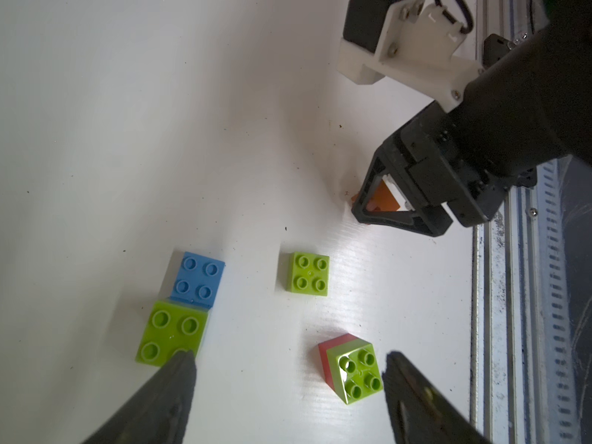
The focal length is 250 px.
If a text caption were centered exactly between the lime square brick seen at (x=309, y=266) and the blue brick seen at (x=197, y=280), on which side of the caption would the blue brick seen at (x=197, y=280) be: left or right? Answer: left
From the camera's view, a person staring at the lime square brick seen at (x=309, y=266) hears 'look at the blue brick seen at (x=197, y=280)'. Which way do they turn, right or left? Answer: left
